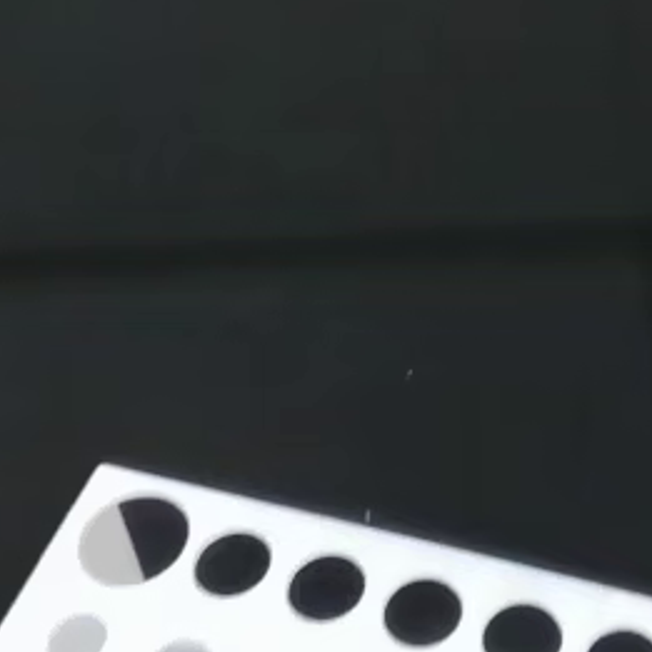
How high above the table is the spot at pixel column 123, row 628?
About 9 cm.
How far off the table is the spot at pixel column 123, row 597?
About 9 cm.
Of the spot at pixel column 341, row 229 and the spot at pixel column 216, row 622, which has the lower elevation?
The spot at pixel column 341, row 229.
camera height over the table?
About 46 cm.
